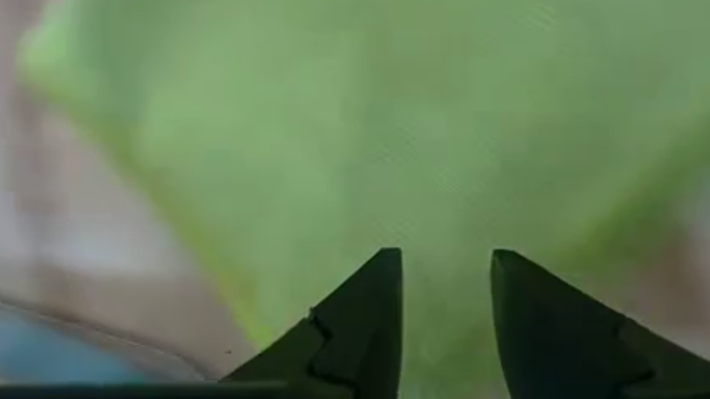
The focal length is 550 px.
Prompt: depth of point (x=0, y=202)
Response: ~0.167 metres

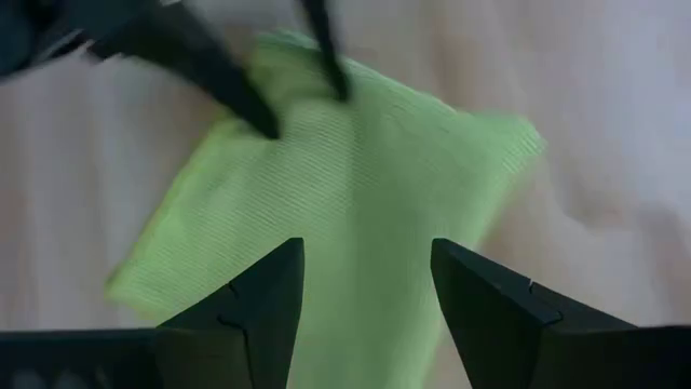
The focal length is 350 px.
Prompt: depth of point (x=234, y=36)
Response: ~0.186 metres

